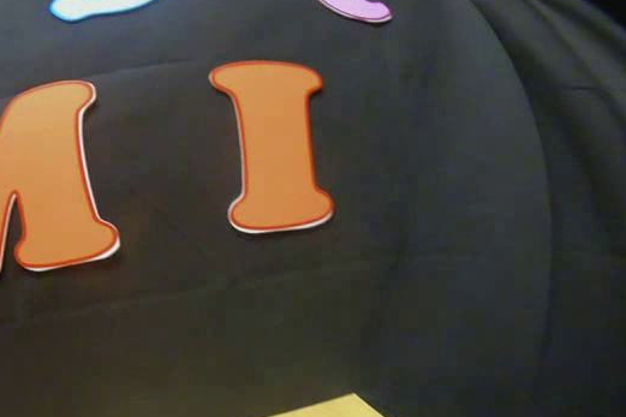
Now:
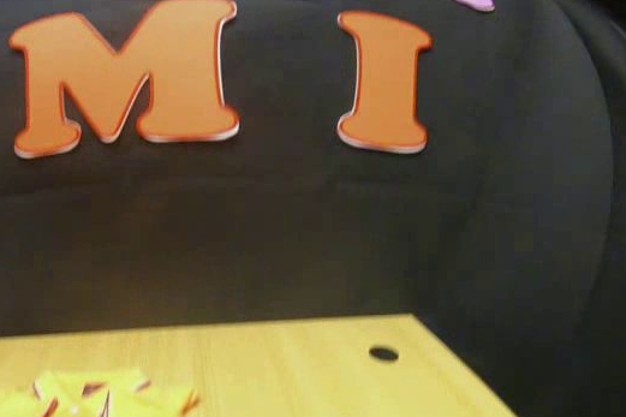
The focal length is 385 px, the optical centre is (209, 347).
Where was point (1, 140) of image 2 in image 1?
out of view
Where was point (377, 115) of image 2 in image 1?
[271, 192]
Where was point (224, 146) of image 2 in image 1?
[109, 264]
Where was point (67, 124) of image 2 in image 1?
out of view
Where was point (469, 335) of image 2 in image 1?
[420, 397]
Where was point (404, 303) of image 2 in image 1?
[342, 386]
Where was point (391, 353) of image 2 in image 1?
out of view
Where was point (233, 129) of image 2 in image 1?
[114, 245]
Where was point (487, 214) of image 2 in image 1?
[416, 270]
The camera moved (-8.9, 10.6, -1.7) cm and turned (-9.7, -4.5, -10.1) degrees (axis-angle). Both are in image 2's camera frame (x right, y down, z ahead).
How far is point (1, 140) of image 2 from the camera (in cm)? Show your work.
Same point in image 1: out of view, so can't triangulate
Depth ≈ 48.5 cm
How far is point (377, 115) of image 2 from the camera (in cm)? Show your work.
Same point in image 1: (271, 192)
Lens distortion: too large to triangulate
Depth ≈ 45.7 cm
